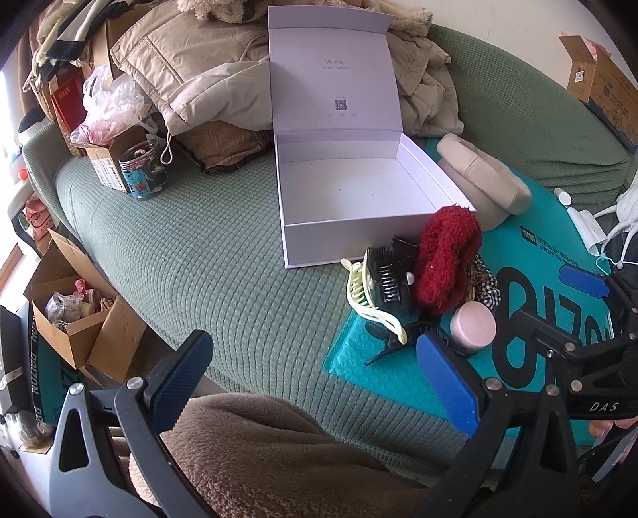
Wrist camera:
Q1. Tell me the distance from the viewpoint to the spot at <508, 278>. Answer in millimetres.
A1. 258 millimetres

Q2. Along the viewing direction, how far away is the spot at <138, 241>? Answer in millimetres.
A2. 284 millimetres

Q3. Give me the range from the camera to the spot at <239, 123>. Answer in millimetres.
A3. 341 millimetres

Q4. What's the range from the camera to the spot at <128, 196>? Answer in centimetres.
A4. 34.5 centimetres

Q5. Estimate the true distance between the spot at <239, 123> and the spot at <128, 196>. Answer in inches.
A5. 9.6 inches

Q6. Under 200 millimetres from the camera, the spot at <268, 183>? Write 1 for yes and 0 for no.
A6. 0

